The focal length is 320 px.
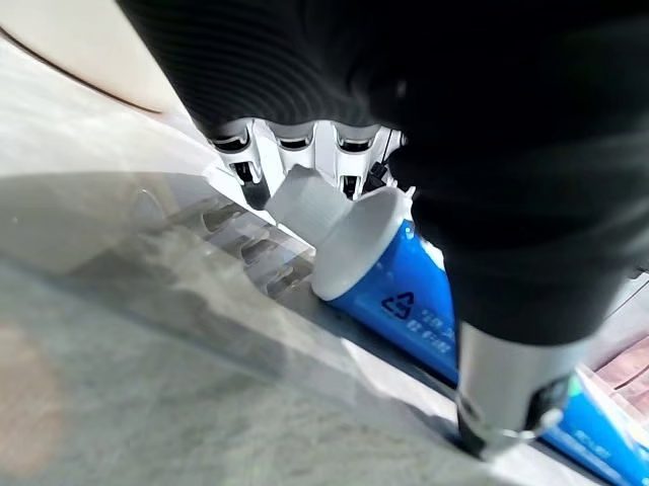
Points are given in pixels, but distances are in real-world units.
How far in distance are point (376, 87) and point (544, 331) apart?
0.06 meters

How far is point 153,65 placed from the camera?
204mm

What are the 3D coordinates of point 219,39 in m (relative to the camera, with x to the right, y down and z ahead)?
(-0.023, -0.045, 0.064)

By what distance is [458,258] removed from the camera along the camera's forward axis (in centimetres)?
6.4

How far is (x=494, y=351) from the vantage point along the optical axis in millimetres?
82

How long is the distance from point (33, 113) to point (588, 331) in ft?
0.68

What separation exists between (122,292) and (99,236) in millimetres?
21

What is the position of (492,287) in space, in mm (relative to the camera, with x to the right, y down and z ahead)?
(33, 5, 66)

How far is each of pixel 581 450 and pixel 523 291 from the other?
0.19 m

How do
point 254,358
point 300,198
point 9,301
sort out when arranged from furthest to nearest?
point 300,198 → point 254,358 → point 9,301

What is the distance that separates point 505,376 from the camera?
0.286ft

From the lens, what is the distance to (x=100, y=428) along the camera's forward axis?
2.66 inches

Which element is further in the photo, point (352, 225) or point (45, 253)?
point (352, 225)

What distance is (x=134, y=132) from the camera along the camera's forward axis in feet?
0.57

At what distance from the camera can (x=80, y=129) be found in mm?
145

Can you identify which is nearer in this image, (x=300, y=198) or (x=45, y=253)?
(x=45, y=253)

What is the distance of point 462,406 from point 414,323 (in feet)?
0.14

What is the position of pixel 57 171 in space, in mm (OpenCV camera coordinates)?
(-100, -33, 115)

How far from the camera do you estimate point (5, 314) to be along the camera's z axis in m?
0.07

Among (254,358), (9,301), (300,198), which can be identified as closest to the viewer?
(9,301)

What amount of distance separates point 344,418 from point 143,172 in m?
0.14

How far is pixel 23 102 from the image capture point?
130mm

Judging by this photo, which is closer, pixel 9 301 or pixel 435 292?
pixel 9 301
